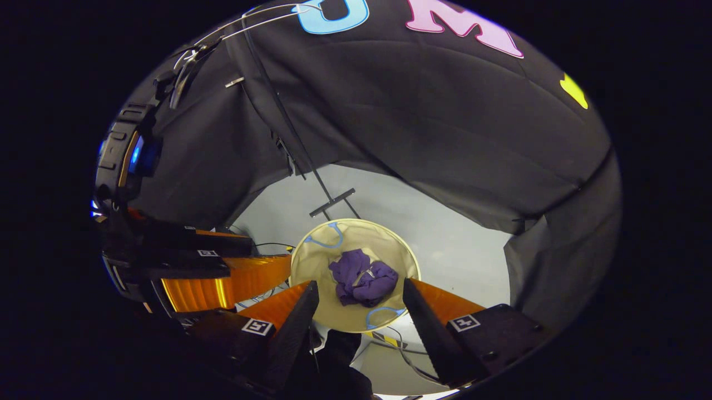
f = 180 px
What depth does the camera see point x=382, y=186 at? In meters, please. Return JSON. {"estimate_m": 1.104}
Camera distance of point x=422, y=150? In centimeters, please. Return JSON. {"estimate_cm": 72.7}
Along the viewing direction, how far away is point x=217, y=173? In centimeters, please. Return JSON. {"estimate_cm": 86.4}
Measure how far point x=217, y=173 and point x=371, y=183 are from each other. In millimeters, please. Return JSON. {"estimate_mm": 1026}
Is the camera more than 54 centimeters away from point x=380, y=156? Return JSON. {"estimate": true}
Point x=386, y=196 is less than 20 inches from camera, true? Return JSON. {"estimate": false}
